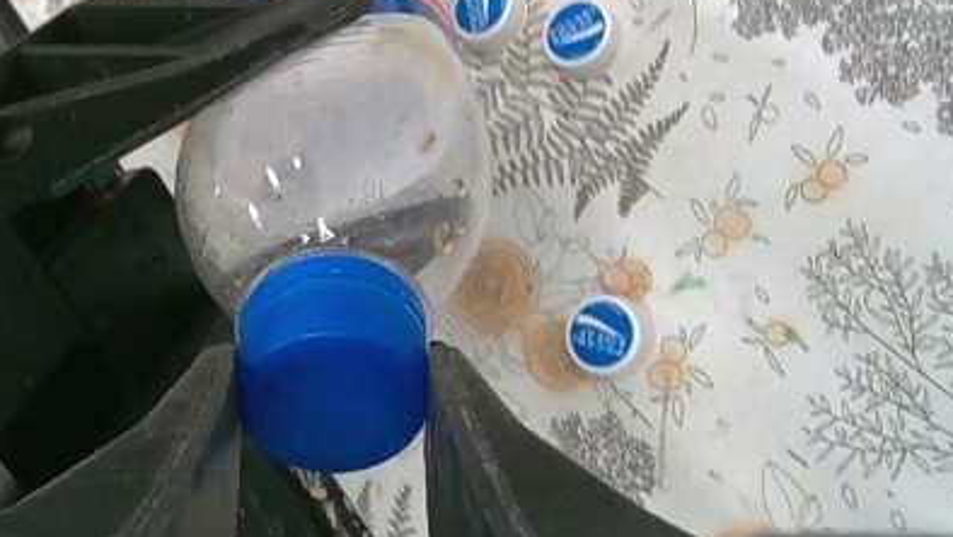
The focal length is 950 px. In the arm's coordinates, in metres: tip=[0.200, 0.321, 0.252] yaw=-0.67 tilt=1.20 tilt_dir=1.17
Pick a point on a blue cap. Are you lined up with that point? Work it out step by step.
Blue cap: at (327, 347)
Where the gripper would land if it went straight down: (337, 369)
Error right in the picture ≈ 0.007 m
Error up in the picture ≈ 0.001 m
Picture right, in the arm's axes = (cos(yaw), sin(yaw)) = (cos(-0.67), sin(-0.67)) = (0.784, -0.621)
Picture up, in the arm's axes = (-sin(yaw), cos(yaw)) = (0.621, 0.784)
Move = error right * picture right + error up * picture up = 0.007 * (0.784, -0.621) + 0.001 * (0.621, 0.784) = (0.006, -0.004) m
Goal = tip + move = (0.200, 0.321) + (0.006, -0.004) = (0.206, 0.317) m
Distance to move = sqrt(0.006^2 + (-0.004)^2) = 0.007 m
Lined up (within 0.02 m)? 0.007 < 0.02, so yes
